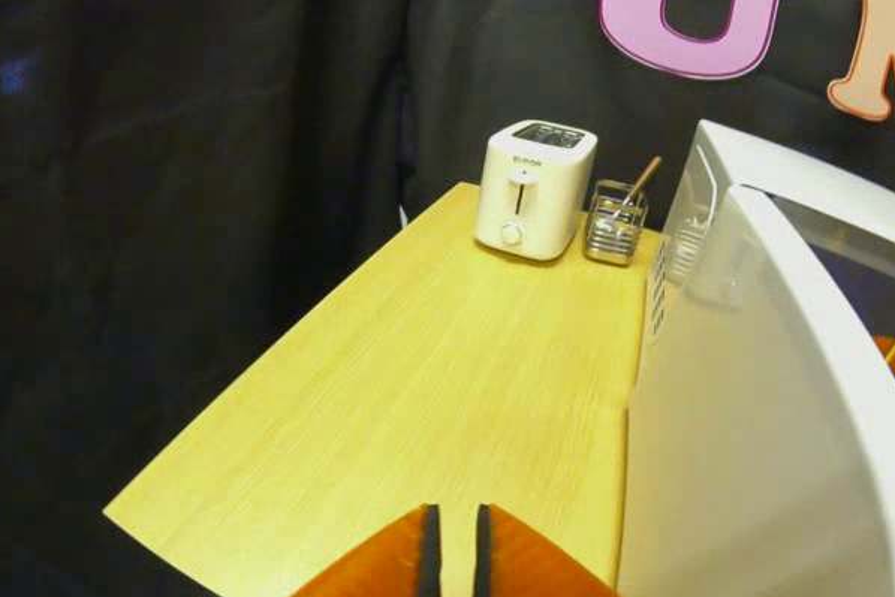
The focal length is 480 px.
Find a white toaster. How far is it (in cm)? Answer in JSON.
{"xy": [532, 189], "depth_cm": 55.7}
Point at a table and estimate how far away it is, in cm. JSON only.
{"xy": [407, 403], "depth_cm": 38.3}
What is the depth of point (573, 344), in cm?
48.4
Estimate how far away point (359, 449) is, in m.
0.34
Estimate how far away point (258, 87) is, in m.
0.45
